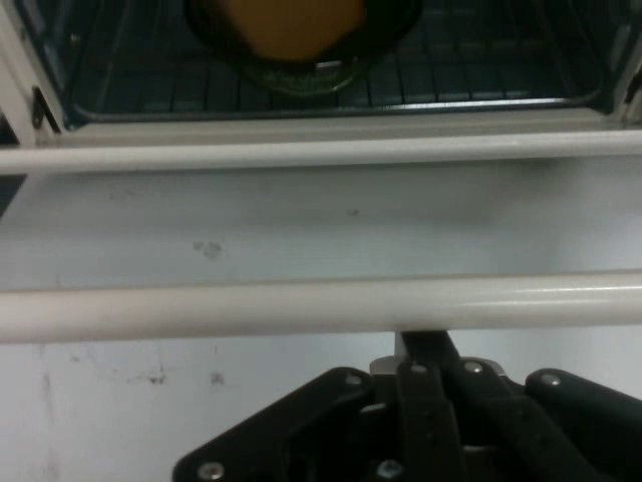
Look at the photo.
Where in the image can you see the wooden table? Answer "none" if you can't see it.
none
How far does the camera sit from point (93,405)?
34 centimeters
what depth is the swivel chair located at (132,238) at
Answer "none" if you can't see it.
none
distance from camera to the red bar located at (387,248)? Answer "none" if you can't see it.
none
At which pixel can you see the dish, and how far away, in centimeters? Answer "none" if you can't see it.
(300,70), 42 centimeters
